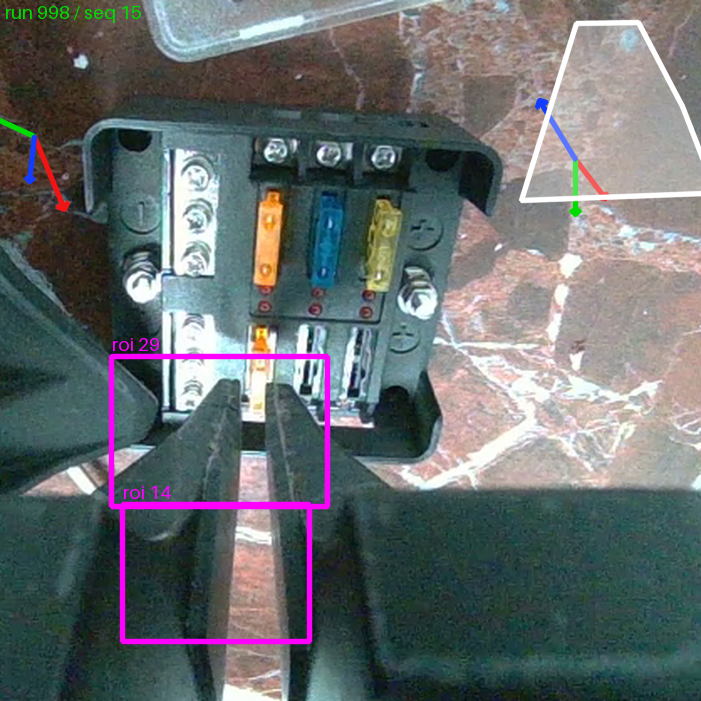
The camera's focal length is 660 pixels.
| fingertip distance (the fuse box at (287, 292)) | 2.8 centimetres |
